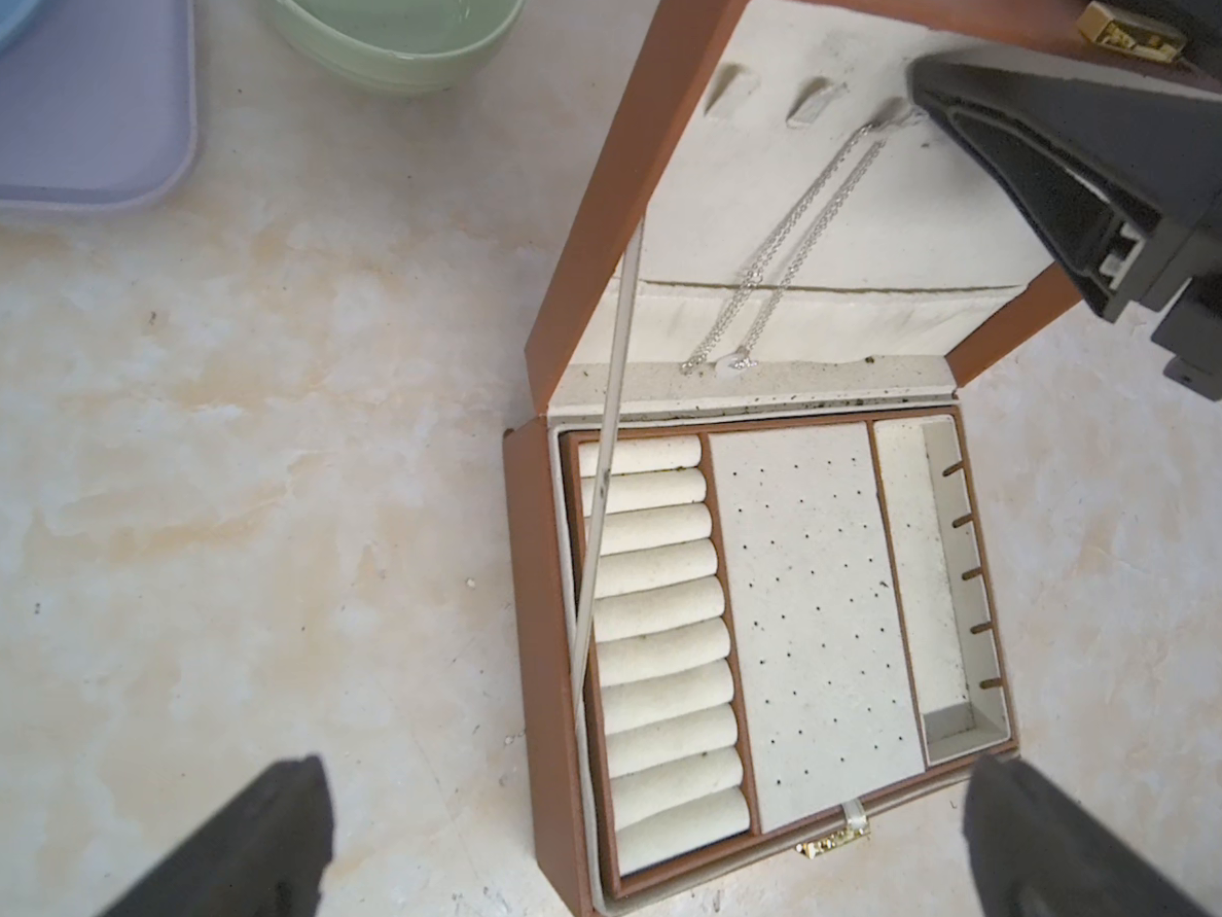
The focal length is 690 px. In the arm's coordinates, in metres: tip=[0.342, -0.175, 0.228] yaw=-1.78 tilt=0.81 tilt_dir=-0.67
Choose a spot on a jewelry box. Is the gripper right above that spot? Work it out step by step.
Jewelry box: at (632, 163)
Spot straight below the gripper: (402, 634)
Gap right in the image: about 0.023 m
Gap up in the image: about 0.116 m
Image right, in the arm's axes = (cos(yaw), sin(yaw)) = (cos(-1.78), sin(-1.78)) = (-0.208, -0.978)
Image up, in the arm's axes = (-sin(yaw), cos(yaw)) = (0.978, -0.208)
Move = gap right * image right + gap up * image up = 0.023 * (-0.208, -0.978) + 0.116 * (0.978, -0.208) = (0.109, -0.047) m
Target = tip + move = (0.342, -0.175) + (0.109, -0.047) = (0.451, -0.222) m
Length of the move = sqrt(0.109^2 + (-0.047)^2) = 0.119 m
Lined up (within 0.02 m)? 0.119 >= 0.02, so no
